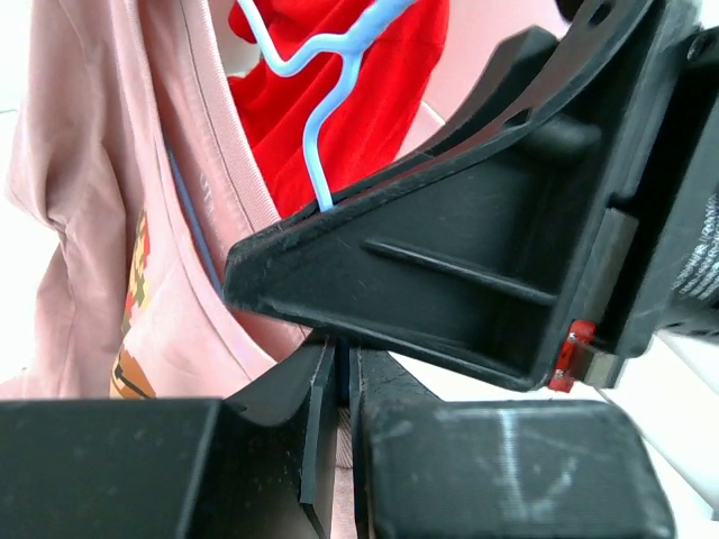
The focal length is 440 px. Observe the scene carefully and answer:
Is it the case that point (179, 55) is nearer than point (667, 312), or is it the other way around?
point (667, 312)

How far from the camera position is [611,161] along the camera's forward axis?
0.100 m

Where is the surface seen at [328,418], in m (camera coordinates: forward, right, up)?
(0.099, -0.008, -0.032)

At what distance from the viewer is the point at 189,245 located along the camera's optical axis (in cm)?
18.5

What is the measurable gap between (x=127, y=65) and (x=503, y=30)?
0.479m

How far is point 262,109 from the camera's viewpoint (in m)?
0.582

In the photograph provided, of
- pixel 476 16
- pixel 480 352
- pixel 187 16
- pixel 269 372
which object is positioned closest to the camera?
pixel 269 372

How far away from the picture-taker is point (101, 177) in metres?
0.238

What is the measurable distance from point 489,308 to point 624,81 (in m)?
0.062

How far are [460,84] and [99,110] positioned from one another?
1.566ft

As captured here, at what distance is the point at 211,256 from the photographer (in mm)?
180

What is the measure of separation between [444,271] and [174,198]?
128mm

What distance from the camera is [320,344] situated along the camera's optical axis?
0.112 m

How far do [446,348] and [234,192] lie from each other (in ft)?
0.334

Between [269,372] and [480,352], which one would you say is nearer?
[269,372]

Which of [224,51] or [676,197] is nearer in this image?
[676,197]

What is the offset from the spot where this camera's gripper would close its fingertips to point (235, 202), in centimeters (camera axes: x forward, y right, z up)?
(1.8, -4.3, 4.4)

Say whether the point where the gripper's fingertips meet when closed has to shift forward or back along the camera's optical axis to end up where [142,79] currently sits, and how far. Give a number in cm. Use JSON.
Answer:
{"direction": "forward", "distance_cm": 2.9}

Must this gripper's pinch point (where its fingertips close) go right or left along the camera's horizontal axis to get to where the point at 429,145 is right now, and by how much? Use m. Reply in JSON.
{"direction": "right", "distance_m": 0.026}

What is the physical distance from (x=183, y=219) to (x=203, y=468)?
16.7 centimetres

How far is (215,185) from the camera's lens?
17.2 centimetres

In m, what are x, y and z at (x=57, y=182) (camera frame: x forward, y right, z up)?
(0.235, -0.164, 0.050)

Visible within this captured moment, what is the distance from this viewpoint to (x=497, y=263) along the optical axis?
0.376 feet

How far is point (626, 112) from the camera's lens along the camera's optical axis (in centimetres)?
9.9

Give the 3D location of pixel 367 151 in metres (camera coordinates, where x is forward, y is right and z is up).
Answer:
(0.382, 0.005, 0.109)

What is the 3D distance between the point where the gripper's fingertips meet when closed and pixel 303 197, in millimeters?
296

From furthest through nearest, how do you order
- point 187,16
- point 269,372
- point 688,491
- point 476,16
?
point 688,491 → point 476,16 → point 187,16 → point 269,372
